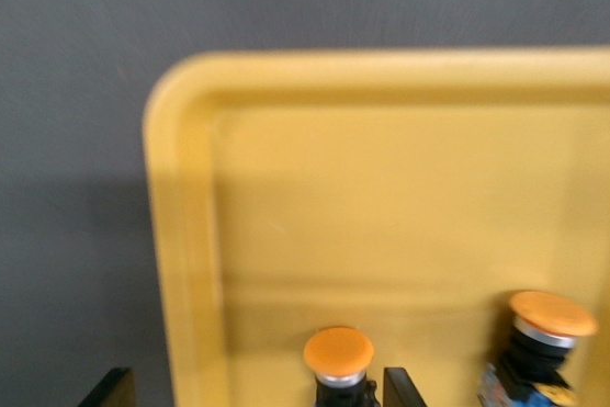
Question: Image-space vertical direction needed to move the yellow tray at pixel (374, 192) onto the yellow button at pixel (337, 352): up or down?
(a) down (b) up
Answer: a

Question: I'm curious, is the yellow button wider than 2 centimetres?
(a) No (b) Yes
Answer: b

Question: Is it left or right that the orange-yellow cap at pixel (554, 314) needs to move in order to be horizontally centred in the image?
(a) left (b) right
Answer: a

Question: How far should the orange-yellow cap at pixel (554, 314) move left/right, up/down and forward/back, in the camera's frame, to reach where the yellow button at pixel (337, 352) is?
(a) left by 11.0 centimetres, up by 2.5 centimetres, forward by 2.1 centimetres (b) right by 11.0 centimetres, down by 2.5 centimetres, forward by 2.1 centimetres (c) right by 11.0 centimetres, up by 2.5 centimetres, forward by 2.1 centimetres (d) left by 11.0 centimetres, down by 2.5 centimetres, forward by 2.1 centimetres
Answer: d

